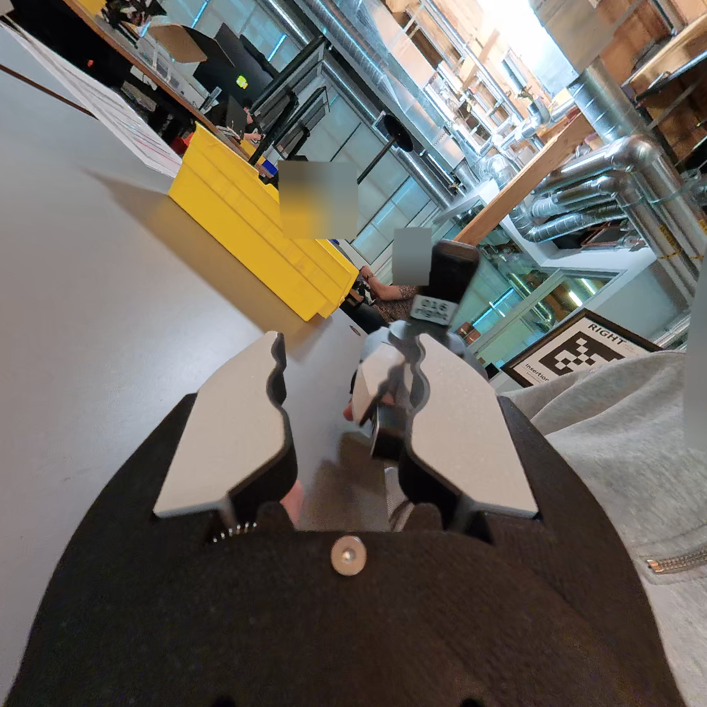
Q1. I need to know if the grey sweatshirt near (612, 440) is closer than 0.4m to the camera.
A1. yes

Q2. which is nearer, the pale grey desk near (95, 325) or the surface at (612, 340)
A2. the pale grey desk near (95, 325)

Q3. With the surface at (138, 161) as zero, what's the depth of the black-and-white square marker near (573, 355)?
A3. 0.391m

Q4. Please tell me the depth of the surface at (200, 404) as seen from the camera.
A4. 0.086m

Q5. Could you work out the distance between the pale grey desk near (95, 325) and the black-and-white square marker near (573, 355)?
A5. 1.009m

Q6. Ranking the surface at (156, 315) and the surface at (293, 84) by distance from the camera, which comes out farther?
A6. the surface at (293, 84)

